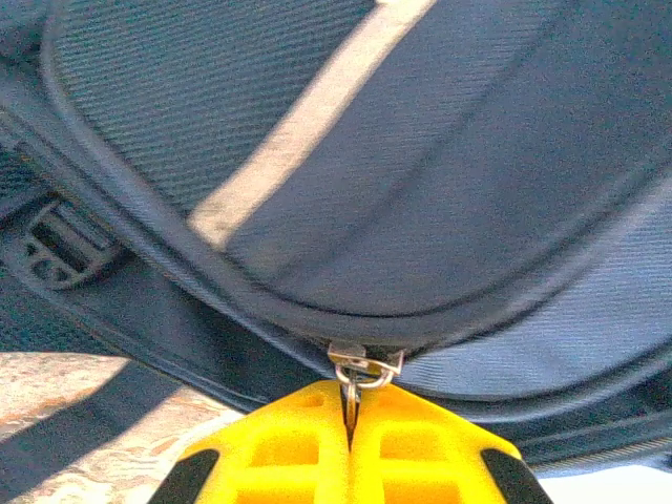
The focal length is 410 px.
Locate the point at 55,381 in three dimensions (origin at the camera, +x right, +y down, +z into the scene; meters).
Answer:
(-0.133, 0.060, 0.190)

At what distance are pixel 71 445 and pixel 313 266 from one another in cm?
17.7

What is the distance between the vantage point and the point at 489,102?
8.6cm

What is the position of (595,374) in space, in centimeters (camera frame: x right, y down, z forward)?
(7.2, 3.4, 11.5)

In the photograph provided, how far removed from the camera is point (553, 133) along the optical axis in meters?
0.08

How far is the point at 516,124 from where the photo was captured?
85mm

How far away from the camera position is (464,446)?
0.06 meters

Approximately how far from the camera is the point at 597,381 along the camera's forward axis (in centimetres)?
11.6

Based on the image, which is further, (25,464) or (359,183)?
(25,464)

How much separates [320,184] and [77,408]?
17.9 cm

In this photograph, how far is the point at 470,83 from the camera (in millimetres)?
86

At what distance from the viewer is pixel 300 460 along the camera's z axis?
72 millimetres

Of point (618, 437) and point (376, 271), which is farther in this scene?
point (618, 437)

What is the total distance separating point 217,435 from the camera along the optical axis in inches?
2.68

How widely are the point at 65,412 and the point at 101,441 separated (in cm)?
2.2

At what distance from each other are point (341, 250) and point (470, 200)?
0.03 metres

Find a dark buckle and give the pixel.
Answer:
(58,247)
